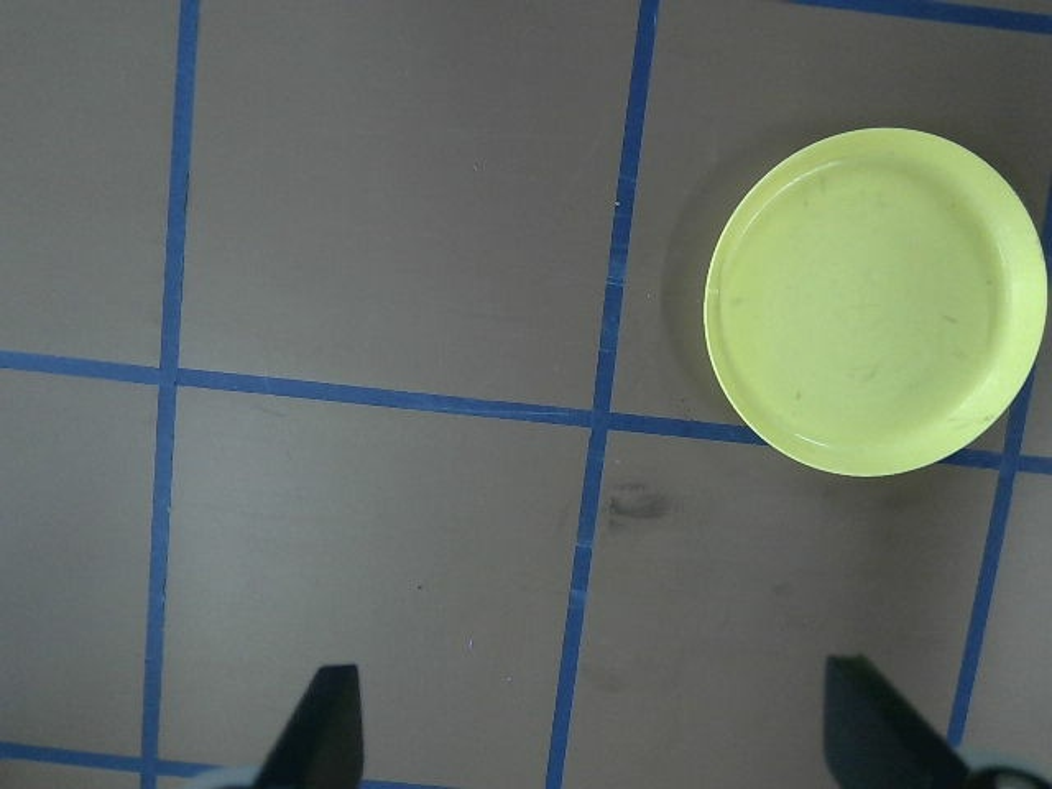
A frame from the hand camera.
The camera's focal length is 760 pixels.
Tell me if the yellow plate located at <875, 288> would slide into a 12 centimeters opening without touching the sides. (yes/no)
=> no
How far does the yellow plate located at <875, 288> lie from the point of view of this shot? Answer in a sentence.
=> In camera coordinates, the yellow plate located at <875, 288> has a depth of 41.9 centimeters.
